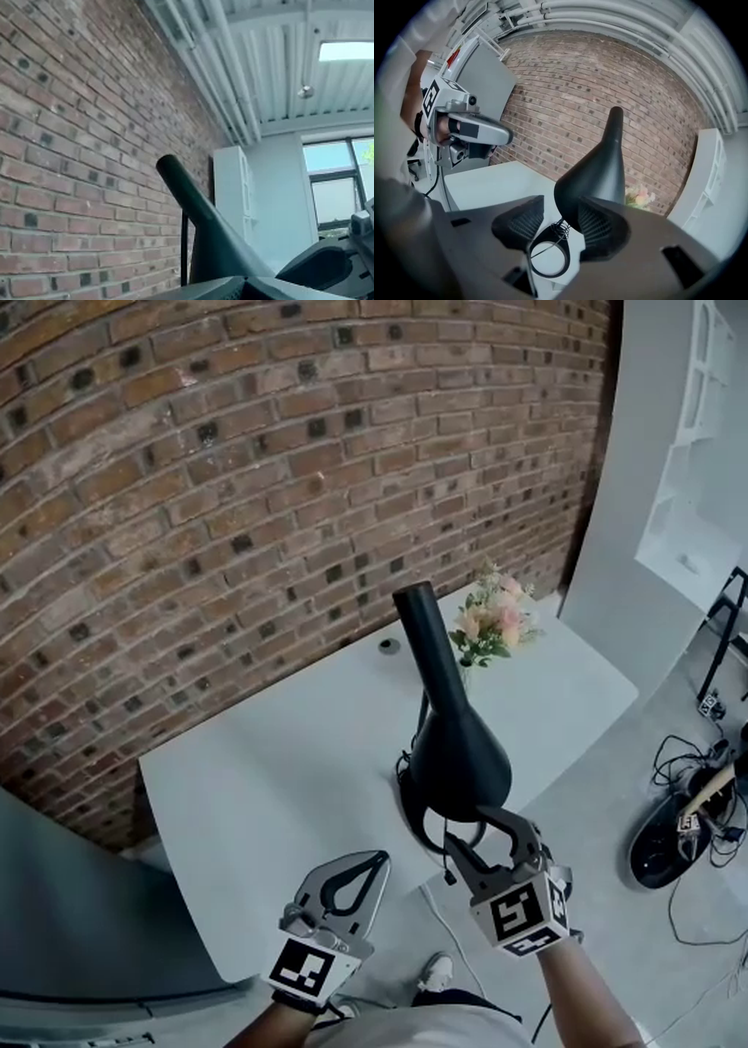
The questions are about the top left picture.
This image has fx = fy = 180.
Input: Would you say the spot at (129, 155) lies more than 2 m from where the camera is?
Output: no
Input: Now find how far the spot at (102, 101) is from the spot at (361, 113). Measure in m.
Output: The vector from the spot at (361, 113) to the spot at (102, 101) has a length of 3.567 m.
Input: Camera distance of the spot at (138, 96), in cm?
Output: In camera coordinates, the spot at (138, 96) has a depth of 100.7 cm.
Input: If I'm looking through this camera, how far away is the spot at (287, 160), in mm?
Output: The distance between the lens and the spot at (287, 160) is 2636 mm.
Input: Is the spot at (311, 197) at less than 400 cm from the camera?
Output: yes
